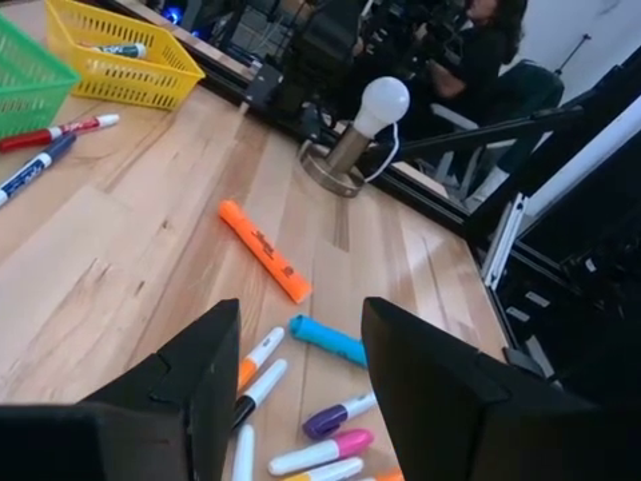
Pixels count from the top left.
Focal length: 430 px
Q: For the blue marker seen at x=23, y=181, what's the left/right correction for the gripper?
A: Left: 0.189 m.
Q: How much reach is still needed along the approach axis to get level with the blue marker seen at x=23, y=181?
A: 0.216 m.
